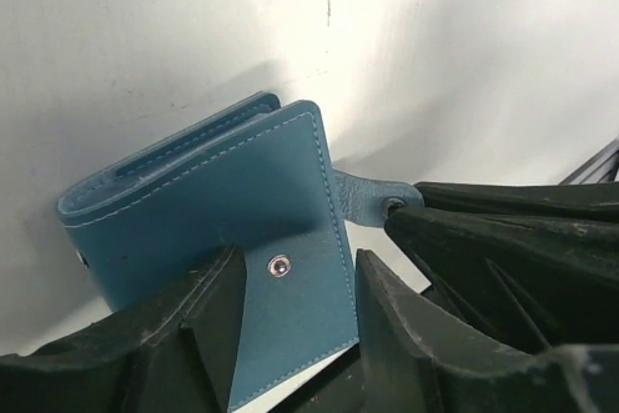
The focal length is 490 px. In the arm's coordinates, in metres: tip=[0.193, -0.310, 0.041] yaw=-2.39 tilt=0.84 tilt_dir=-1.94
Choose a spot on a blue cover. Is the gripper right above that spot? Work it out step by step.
Blue cover: at (245, 177)
Where the gripper would land: (283, 244)
Error right in the picture ≈ -0.008 m
Error up in the picture ≈ 0.025 m
Picture right, in the arm's axes = (cos(yaw), sin(yaw)) = (cos(-2.39), sin(-2.39)) = (-0.731, -0.683)
Picture up, in the arm's axes = (-sin(yaw), cos(yaw)) = (0.683, -0.731)
Move = error right × picture right + error up × picture up = -0.008 × (-0.731, -0.683) + 0.025 × (0.683, -0.731) = (0.023, -0.013) m
New position = tip + move = (0.193, -0.310) + (0.023, -0.013) = (0.216, -0.323) m
Length of the move = √(0.023² + (-0.013)²) = 0.026 m
Lined up (within 0.02 m)? 0.026 ≥ 0.02, so no
